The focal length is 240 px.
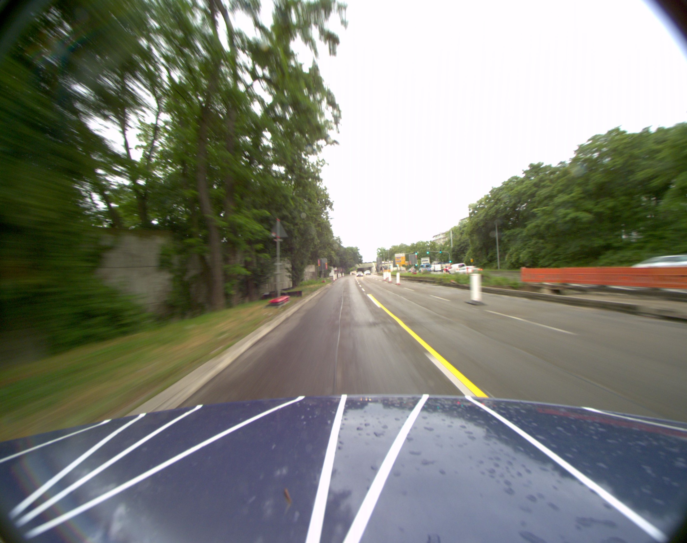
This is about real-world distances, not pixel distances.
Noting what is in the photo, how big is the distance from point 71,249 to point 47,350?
250 centimetres

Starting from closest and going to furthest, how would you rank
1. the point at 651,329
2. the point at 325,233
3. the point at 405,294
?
the point at 651,329 → the point at 405,294 → the point at 325,233

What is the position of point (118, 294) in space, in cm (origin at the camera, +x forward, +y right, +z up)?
(755, -709, -65)

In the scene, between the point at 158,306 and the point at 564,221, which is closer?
the point at 158,306

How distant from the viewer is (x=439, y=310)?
953cm

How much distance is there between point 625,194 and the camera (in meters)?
28.7

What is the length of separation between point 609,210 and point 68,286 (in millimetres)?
41118

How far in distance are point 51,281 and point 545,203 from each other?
4493 centimetres

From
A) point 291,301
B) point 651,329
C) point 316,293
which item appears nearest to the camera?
point 651,329

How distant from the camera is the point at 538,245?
37.1 metres

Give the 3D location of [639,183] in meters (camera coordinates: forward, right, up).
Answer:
(24.76, 30.24, 9.26)

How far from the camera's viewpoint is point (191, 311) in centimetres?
1393

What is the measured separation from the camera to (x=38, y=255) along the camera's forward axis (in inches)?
210

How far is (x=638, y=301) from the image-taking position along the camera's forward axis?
10.6 metres

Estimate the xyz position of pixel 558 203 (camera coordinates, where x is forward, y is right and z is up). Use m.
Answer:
(28.18, 25.01, 8.25)

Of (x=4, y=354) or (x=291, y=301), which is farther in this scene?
(x=291, y=301)

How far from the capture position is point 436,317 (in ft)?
27.3

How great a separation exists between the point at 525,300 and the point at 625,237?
28.5 meters

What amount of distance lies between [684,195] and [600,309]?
76.7 ft

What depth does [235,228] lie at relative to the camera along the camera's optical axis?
1110 centimetres

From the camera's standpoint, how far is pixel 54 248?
5686 millimetres

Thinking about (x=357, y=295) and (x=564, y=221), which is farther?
(x=564, y=221)

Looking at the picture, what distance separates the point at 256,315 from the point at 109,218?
1035 centimetres
